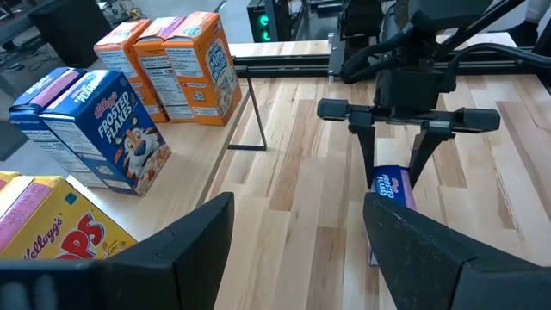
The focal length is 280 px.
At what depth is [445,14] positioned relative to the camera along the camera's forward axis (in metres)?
0.232

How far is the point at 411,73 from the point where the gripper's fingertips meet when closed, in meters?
0.216

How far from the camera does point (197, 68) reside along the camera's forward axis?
31.6cm

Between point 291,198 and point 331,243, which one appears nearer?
point 331,243

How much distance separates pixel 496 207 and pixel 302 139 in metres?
0.324

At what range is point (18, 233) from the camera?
0.523ft

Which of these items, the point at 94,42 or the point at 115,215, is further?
the point at 94,42

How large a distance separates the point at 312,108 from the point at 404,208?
534mm

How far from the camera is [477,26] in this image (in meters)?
0.534

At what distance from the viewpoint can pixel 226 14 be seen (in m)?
3.298

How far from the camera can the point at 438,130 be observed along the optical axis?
289 mm

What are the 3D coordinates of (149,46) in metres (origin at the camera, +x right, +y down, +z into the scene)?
(-0.144, -0.124, 0.312)

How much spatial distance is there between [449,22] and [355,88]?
1.309 feet

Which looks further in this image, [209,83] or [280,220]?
[280,220]

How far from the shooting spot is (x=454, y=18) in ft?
0.764

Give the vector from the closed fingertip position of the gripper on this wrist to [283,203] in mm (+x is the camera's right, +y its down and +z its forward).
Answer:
(0, 57, 348)

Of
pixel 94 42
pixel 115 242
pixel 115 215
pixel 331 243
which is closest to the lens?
pixel 115 242

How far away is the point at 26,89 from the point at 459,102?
11.984 ft

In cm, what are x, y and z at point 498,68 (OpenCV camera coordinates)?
(47.0, -18.9, 58.5)

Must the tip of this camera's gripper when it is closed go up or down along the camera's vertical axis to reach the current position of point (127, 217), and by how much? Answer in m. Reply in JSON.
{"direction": "down", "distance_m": 0.046}

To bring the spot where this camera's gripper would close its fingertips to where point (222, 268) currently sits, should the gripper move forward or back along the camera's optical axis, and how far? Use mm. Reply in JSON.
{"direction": "back", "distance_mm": 18}

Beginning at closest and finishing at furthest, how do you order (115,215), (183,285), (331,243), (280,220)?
1. (183,285)
2. (115,215)
3. (331,243)
4. (280,220)

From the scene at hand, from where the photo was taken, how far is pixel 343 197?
17.65 inches

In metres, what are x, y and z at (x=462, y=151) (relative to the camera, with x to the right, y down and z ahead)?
(0.318, -0.011, 0.474)

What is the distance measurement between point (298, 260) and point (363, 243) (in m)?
0.096

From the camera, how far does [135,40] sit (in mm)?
326

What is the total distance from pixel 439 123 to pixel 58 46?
3604mm
